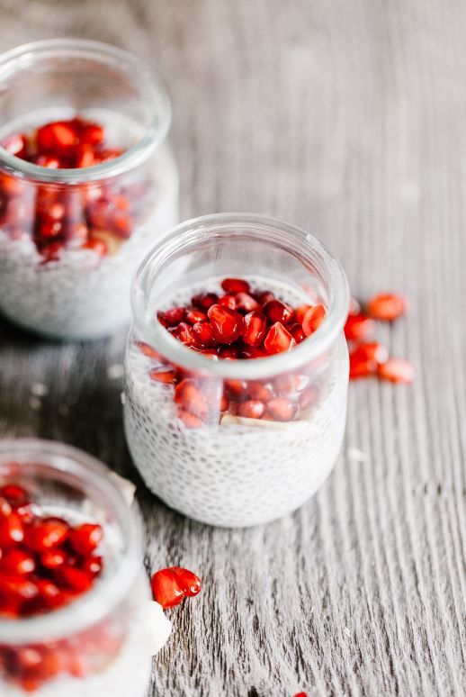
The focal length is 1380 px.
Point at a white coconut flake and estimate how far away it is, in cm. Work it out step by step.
Position in the image: (157, 627)
Endpoints: (156, 601), (158, 651)
Size in the image = sqrt((158 - 156)**2 + (651 - 601)**2) = 50 px
Physical size ~ 1.5 cm
Depth = focal length * physical size / size in the image = 1380 * 1.5 / 50 = 41.4 cm
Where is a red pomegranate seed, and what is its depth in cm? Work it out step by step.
Position in the image: (46, 534)
Endpoints: (25, 542), (68, 526)
Size in the image = sqrt((68 - 25)**2 + (542 - 526)**2) = 46 px
Physical size ~ 1.3 cm
Depth = focal length * physical size / size in the image = 1380 * 1.3 / 46 = 39.0 cm
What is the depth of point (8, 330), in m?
0.494
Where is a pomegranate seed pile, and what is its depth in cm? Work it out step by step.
Position in the image: (371, 348)
Endpoints: (371, 297), (380, 379)
Size in the image = sqrt((380 - 371)**2 + (379 - 297)**2) = 82 px
Physical size ~ 2.9 cm
Depth = focal length * physical size / size in the image = 1380 * 2.9 / 82 = 48.8 cm
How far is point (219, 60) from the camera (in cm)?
59.5
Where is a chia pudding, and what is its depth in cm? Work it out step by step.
Position in the image: (228, 434)
Endpoints: (125, 411), (343, 432)
Size in the image = sqrt((343 - 125)**2 + (432 - 411)**2) = 219 px
Physical size ~ 6.5 cm
Depth = focal length * physical size / size in the image = 1380 * 6.5 / 219 = 41.0 cm
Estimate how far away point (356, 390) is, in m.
0.484
